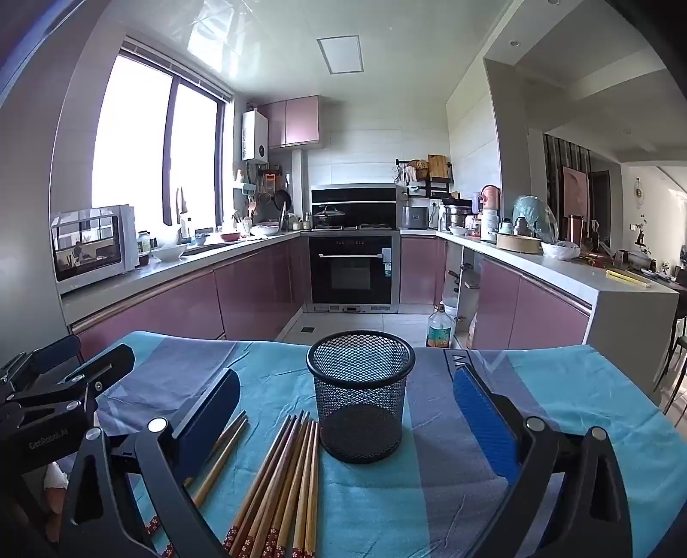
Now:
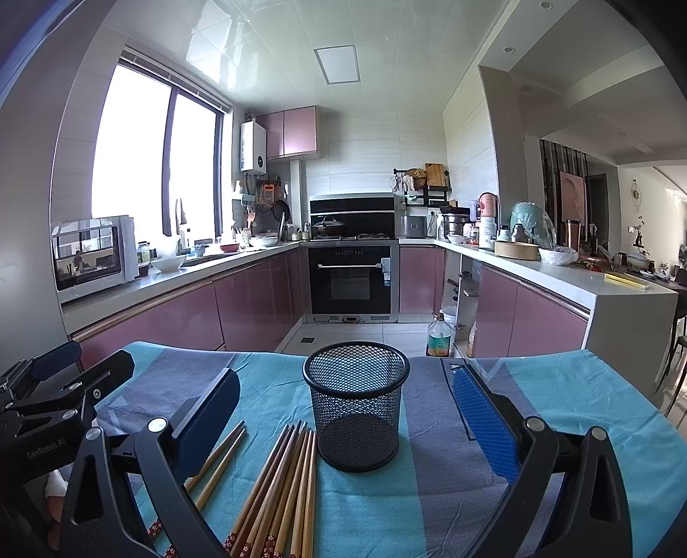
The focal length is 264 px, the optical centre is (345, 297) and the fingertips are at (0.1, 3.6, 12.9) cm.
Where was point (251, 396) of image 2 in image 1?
[252, 385]
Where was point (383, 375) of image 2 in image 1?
[387, 365]
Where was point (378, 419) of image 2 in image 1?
[382, 410]
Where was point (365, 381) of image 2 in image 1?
[368, 371]
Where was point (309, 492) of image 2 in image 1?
[312, 484]
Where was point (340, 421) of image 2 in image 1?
[343, 411]
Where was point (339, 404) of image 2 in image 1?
[343, 394]
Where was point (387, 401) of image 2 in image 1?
[391, 391]
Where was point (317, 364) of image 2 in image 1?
[321, 353]
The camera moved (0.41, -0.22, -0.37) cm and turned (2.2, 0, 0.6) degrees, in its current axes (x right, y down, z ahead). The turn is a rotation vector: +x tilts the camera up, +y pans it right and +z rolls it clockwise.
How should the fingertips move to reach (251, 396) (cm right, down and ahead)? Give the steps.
In image 1: (252, 385)
Lens distortion: small
With the camera's turn undone = (252, 385) rotated by (-2.2, 0, -0.6) degrees = (252, 397)
Shift in x = 252 - 251 = 1 px, too small to triangulate
Depth ≈ 31.1 cm
Right of the camera ≈ -12.2 cm
Down from the camera ≈ 13.0 cm
Offset = (right, down, depth) - fingertips = (-12.2, 13.0, 31.1) - (0.1, 3.6, 12.9) = (-12.3, 9.4, 18.2) cm
Is that point where the fingertips would close? no
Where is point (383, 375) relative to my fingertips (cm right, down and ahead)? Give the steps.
In image 1: (387, 365)
Lens distortion: small
With the camera's turn undone = (387, 365) rotated by (-2.2, 0, -0.6) degrees = (388, 375)
Shift in x = 388 - 383 = 5 px, too small to triangulate
Depth ≈ 23.8 cm
Right of the camera ≈ 3.5 cm
Down from the camera ≈ 7.4 cm
Offset = (right, down, depth) - fingertips = (3.5, 7.4, 23.8) - (0.1, 3.6, 12.9) = (3.4, 3.8, 10.9) cm
Is that point where the fingertips would close? no
